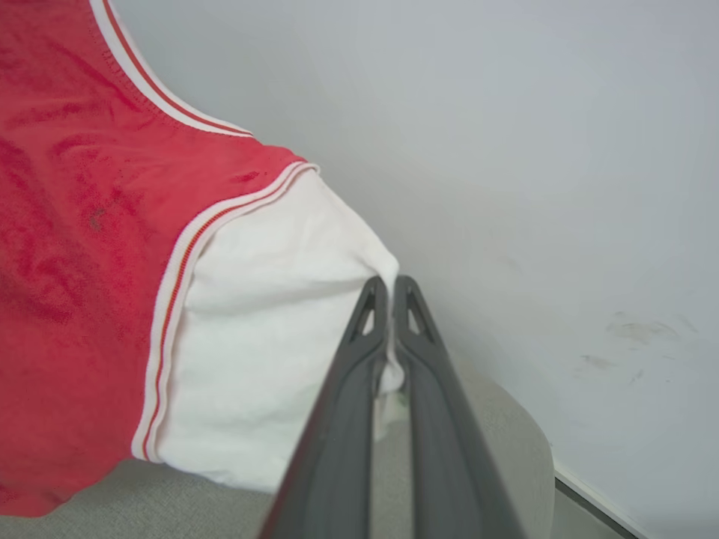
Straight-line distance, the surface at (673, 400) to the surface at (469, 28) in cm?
I get 62.6 cm.
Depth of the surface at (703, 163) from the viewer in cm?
The camera is 33.7 cm from the surface at (703, 163).
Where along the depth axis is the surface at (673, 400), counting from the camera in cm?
It's 53.3 cm away.
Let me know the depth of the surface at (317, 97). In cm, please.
Around 49.6 cm.
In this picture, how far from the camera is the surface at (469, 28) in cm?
Looks like 36.4 cm.
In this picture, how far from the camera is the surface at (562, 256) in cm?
It's about 47.3 cm away.
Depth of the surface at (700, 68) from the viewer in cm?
29.6 cm or so.
